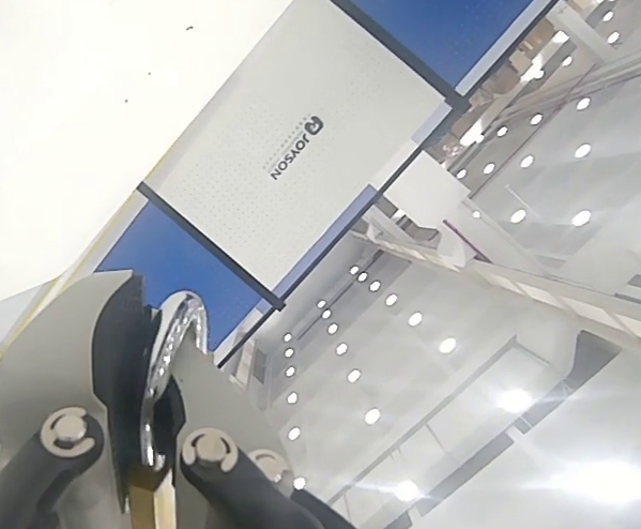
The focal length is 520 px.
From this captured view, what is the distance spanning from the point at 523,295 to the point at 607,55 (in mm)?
2968

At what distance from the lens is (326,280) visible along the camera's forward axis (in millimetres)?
8593

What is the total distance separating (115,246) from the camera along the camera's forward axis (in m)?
3.131

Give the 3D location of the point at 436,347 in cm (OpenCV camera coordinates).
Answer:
(143.4, 107.0, 712.0)

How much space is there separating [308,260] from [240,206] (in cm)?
52.4

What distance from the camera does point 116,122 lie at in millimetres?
406

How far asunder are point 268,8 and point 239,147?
2637mm

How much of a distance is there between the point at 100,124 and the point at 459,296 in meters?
7.084

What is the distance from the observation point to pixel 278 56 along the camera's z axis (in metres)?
3.091

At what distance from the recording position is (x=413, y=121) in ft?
10.347

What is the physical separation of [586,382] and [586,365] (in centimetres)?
21.5

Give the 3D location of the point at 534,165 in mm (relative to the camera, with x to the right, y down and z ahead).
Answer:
(2656, -1234, 7717)

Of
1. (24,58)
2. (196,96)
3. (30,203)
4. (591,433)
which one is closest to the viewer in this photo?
(24,58)

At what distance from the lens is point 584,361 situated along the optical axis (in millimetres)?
5877

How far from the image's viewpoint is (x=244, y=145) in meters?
3.120

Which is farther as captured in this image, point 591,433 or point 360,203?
point 591,433

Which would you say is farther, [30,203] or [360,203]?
[360,203]

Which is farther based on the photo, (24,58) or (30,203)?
(30,203)

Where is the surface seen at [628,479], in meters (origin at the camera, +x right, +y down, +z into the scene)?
(2.602, 1.840, 4.951)

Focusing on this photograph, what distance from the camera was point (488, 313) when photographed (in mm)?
6868

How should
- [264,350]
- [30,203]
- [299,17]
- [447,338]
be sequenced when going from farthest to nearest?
[264,350]
[447,338]
[299,17]
[30,203]

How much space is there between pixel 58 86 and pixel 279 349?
8455 mm

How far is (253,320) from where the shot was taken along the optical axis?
3319 millimetres
